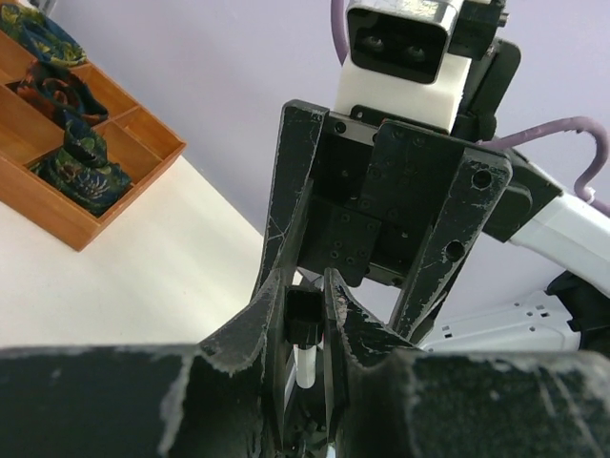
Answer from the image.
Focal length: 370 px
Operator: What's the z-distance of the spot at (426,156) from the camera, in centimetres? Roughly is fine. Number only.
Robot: 17
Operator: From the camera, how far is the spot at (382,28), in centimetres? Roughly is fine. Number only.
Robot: 15
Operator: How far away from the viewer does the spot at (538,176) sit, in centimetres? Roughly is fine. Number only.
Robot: 26
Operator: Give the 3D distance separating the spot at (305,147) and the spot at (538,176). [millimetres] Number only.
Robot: 180
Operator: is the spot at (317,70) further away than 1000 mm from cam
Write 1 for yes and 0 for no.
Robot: 0
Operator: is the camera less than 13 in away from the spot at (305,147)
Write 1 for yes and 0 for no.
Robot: 1
